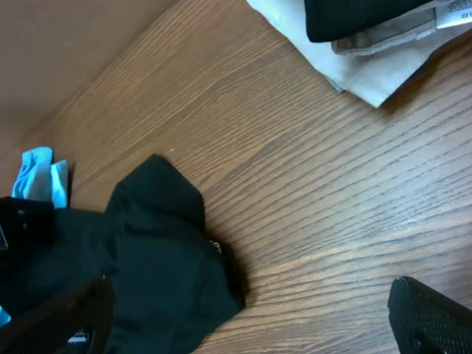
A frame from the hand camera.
1. What's the left-right separation from the fingertips to the black fabric at (x=139, y=244)?
left: 123 millimeters
2. If the gripper moves 95 millimeters in the direction it points, is it still short of the black fabric at (x=139, y=244), or not?
yep
